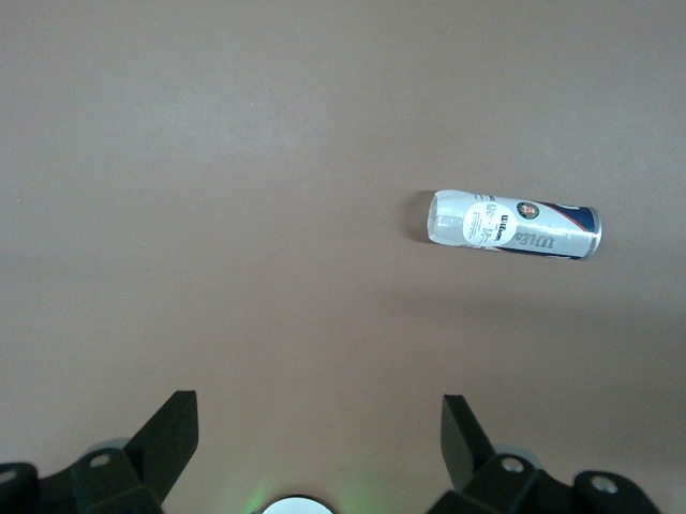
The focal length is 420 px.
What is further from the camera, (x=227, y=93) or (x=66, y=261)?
(x=66, y=261)

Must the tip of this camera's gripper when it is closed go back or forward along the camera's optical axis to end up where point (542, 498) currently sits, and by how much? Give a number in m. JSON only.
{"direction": "back", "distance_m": 0.065}

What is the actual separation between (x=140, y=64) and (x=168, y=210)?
205mm

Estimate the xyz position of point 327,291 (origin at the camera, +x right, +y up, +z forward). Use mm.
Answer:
(-29, -46, 637)

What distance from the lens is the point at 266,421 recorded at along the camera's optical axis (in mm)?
685

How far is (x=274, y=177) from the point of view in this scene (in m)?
0.604

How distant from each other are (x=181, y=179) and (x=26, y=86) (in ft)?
0.825

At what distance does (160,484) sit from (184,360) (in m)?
0.585

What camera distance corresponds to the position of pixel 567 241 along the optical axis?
53.9 centimetres

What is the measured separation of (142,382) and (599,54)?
842 mm

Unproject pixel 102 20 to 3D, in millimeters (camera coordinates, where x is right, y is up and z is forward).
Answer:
(-337, 332, 568)

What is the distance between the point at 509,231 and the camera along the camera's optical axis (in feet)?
1.765

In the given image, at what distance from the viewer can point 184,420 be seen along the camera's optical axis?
140 millimetres

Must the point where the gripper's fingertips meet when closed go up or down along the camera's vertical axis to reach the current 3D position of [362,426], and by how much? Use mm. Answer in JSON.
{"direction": "down", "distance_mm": 210}

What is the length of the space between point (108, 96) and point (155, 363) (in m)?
0.411

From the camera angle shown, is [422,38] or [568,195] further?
[568,195]

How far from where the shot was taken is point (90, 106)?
0.591m

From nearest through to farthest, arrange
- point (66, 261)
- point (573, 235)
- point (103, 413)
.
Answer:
point (573, 235) < point (66, 261) < point (103, 413)

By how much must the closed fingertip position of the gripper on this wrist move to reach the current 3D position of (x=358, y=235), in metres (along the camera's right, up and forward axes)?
(0.028, 0.102, 0.454)

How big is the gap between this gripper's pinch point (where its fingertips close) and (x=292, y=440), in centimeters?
58.4

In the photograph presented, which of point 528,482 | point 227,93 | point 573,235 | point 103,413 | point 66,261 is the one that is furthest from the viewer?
point 103,413

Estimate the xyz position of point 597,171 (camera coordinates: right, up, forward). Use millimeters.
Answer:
(360, 129, 591)

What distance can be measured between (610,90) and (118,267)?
0.761m

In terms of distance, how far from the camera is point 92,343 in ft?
2.186

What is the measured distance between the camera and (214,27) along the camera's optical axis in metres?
0.566

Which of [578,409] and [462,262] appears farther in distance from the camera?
[578,409]

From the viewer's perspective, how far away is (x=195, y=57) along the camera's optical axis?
574 mm
